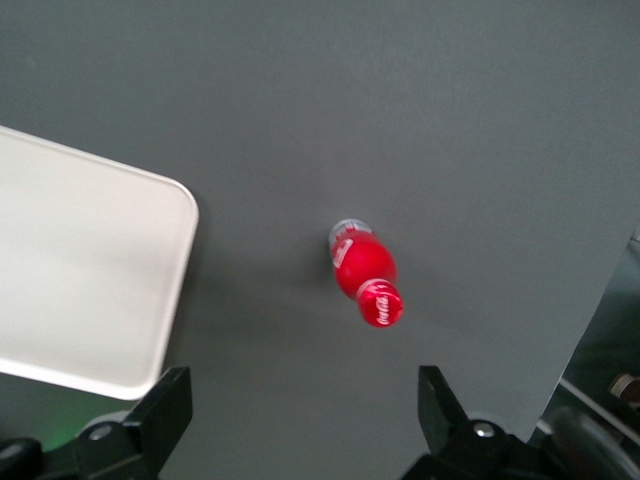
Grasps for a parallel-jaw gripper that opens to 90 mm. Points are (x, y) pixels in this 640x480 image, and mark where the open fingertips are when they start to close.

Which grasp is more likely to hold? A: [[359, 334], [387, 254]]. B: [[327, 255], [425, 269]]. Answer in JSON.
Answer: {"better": "A", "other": "slips"}

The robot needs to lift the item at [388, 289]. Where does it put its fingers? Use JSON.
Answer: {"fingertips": [[338, 304], [398, 267]]}

